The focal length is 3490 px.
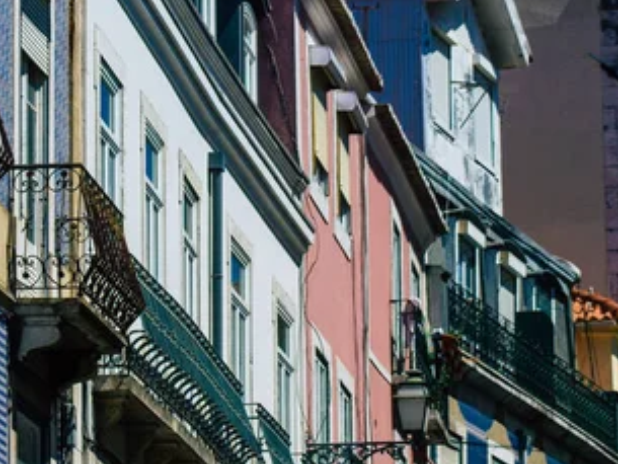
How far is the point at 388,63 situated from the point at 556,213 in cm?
829

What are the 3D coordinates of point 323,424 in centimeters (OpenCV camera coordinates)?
(15, 205, 3714)

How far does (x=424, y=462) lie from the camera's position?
44581 millimetres

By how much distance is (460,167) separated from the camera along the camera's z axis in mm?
50113

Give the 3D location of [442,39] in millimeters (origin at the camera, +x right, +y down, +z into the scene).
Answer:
(1886, -2715, 49218)

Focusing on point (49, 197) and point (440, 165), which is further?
point (440, 165)

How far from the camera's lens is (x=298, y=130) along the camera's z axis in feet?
119

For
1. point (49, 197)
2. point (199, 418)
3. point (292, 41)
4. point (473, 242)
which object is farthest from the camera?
point (473, 242)

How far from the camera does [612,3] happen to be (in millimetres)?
55990

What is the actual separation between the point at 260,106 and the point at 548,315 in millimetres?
15686

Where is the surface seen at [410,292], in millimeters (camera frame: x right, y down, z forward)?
(1285, 771, 44252)

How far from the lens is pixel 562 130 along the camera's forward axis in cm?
5607

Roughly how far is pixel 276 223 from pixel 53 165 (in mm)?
11589

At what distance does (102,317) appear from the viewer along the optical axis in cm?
2352

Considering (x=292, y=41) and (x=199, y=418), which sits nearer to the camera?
(x=199, y=418)

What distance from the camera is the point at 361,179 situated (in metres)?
40.6

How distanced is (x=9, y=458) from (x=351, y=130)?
701 inches

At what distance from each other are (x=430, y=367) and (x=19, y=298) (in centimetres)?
2038

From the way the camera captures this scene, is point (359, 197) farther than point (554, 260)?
No

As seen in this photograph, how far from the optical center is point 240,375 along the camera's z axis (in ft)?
105

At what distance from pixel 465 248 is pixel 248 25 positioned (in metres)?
15.2

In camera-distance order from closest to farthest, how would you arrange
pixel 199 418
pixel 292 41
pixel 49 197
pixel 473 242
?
pixel 49 197
pixel 199 418
pixel 292 41
pixel 473 242

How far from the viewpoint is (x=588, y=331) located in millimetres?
53325
